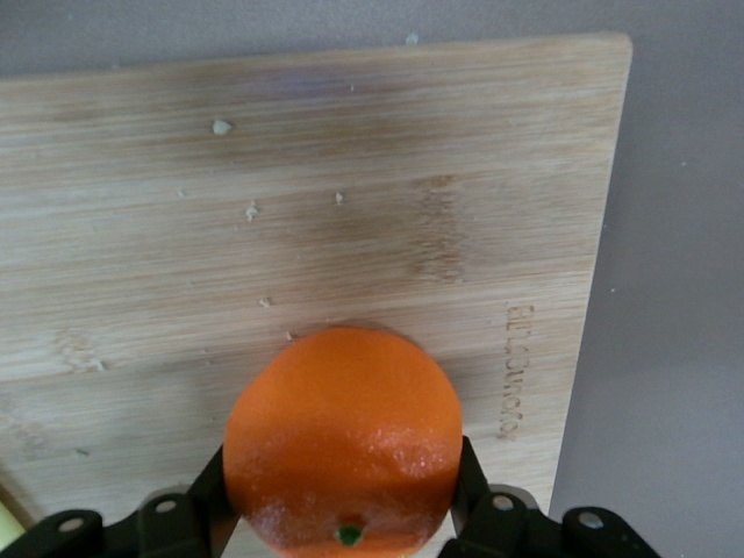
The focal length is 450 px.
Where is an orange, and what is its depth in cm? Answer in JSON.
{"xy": [342, 448], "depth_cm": 11.5}
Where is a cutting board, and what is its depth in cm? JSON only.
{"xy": [409, 191], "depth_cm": 13.5}
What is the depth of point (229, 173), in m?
0.13
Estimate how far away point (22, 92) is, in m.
0.11
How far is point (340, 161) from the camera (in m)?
0.13
